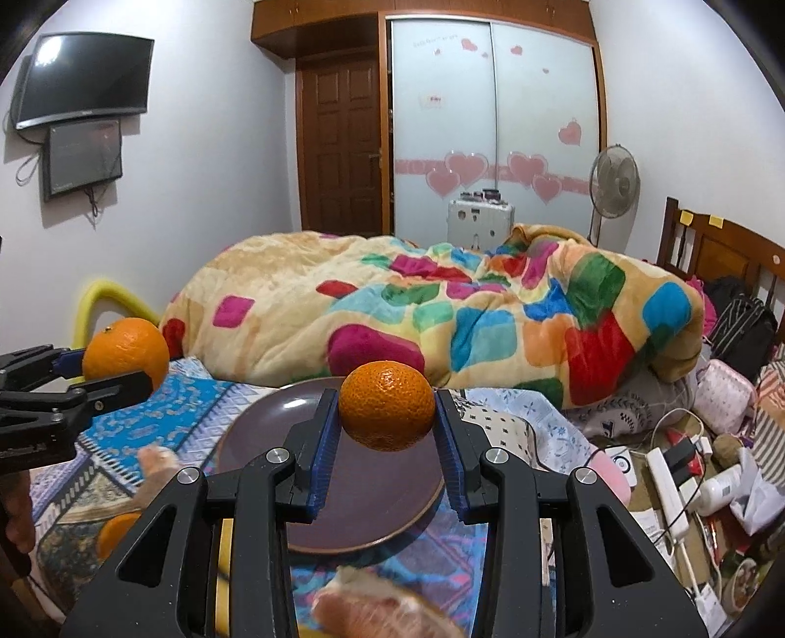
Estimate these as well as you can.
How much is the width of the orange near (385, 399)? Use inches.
1.4 inches or so.
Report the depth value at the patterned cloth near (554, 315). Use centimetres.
It's about 51.1 centimetres away.
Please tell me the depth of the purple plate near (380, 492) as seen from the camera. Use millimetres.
206 millimetres or so.
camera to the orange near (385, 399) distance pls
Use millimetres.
Somewhere near 100 millimetres.
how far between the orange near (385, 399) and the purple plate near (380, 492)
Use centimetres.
Looks like 14.7 centimetres.
